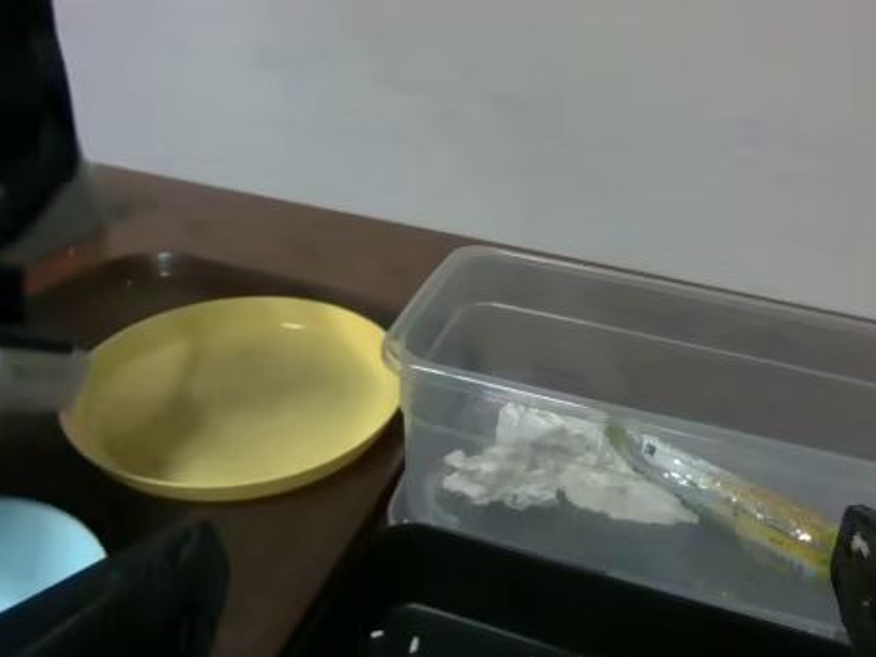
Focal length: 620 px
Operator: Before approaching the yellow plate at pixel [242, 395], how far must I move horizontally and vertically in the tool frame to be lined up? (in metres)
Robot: left 0.17 meters and down 0.11 meters
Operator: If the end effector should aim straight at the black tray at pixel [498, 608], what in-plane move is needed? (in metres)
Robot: left 0.01 meters and down 0.14 meters
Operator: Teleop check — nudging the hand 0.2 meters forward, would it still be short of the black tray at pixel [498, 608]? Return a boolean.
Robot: false
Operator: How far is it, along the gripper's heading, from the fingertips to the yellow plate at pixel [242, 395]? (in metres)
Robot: about 0.25 meters
